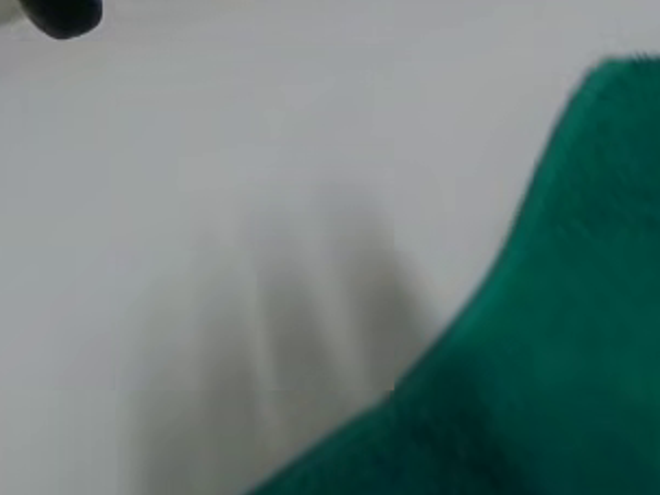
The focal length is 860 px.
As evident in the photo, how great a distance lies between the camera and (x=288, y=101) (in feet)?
1.642

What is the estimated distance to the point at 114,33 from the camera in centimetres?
61.4

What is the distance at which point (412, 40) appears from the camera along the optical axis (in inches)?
20.09

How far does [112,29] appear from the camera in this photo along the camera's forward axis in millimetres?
623

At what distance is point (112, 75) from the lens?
57.5 centimetres

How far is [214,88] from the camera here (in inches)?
20.89
